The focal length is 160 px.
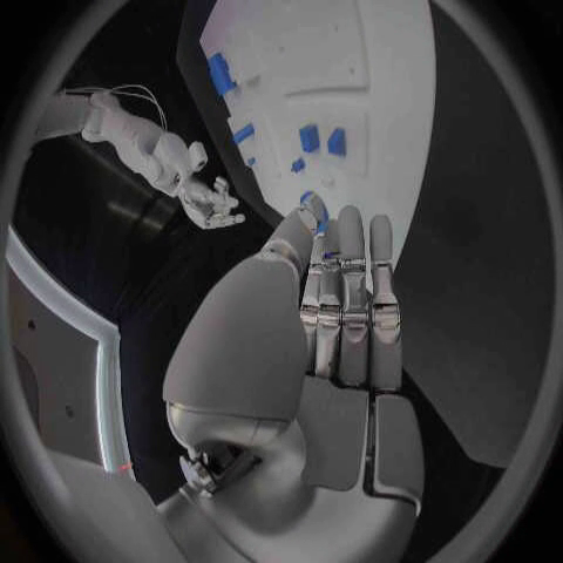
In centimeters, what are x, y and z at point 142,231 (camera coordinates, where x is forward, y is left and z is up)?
(90.9, 108.3, 30.6)

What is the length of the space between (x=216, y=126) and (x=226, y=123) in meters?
0.119

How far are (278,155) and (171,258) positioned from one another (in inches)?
51.74

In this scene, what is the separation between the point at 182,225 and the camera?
3.610 ft

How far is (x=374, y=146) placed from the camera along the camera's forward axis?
0.350 feet

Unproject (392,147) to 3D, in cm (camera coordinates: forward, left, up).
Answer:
(9.4, -9.1, 8.9)

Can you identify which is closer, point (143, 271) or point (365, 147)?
point (365, 147)

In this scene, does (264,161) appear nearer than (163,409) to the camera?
Yes

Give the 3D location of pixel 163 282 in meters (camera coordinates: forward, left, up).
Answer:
(1.081, 0.981, -0.005)

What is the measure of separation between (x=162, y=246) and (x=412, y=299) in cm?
149.8

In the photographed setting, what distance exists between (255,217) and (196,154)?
83.2 centimetres

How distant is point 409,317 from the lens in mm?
200

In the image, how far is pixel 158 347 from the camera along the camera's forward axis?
0.874 m

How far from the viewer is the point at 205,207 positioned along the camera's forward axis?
0.282 metres

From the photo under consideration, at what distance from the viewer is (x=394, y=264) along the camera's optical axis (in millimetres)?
182

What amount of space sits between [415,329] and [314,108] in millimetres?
285

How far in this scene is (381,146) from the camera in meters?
0.102

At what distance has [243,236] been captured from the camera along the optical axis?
102.7cm

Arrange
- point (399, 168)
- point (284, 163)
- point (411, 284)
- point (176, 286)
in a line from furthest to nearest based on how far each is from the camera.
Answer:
point (176, 286) > point (284, 163) > point (411, 284) > point (399, 168)

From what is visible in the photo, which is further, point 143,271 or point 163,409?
point 143,271

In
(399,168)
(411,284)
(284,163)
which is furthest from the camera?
(284,163)

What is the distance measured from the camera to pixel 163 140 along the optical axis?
209 millimetres

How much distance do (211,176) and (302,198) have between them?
1122mm
